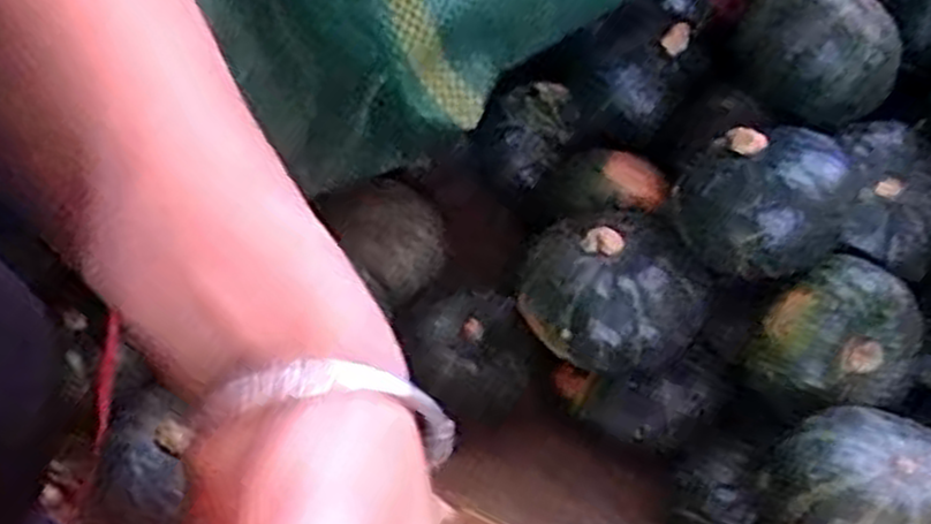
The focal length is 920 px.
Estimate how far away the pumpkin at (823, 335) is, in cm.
43.5
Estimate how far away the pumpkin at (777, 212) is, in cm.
43.2
